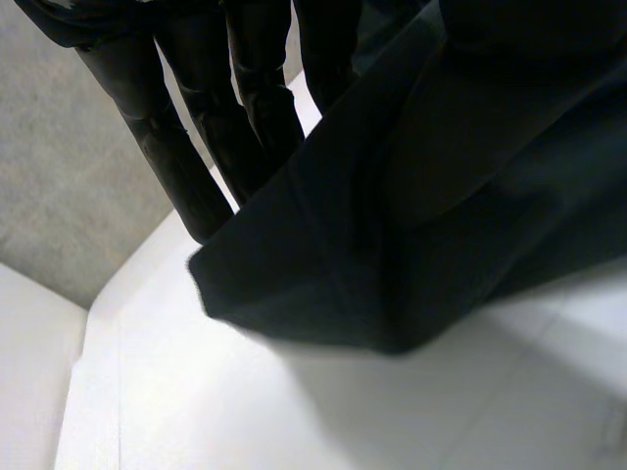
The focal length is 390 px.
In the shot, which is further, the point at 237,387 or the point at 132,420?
the point at 132,420

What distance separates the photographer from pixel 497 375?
129 mm

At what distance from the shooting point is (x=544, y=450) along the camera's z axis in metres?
0.11

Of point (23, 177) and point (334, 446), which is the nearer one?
point (334, 446)

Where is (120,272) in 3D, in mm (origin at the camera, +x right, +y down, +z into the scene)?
(-286, 51, 563)

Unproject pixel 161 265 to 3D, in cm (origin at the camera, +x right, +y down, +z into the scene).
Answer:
(-17.7, 3.2, 44.3)

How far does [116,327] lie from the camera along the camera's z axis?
413 millimetres

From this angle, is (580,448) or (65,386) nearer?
(580,448)

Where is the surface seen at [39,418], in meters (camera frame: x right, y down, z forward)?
(-0.247, 0.162, 0.342)

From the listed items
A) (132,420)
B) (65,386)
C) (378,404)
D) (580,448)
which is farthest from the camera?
(65,386)

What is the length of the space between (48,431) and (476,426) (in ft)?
1.22

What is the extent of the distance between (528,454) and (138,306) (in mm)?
385

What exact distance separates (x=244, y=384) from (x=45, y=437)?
0.800 feet

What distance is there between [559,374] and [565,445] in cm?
2.0

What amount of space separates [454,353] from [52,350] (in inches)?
18.19

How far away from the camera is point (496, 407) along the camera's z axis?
12.3 cm

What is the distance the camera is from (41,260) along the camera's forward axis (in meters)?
0.53

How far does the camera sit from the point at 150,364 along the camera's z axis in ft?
0.98

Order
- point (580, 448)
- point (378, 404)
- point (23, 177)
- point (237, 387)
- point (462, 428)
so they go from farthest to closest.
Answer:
point (23, 177), point (237, 387), point (378, 404), point (462, 428), point (580, 448)

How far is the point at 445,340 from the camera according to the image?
14.9cm

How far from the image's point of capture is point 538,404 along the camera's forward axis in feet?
0.38

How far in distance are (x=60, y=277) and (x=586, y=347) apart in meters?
0.62

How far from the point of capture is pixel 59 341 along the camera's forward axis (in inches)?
17.90
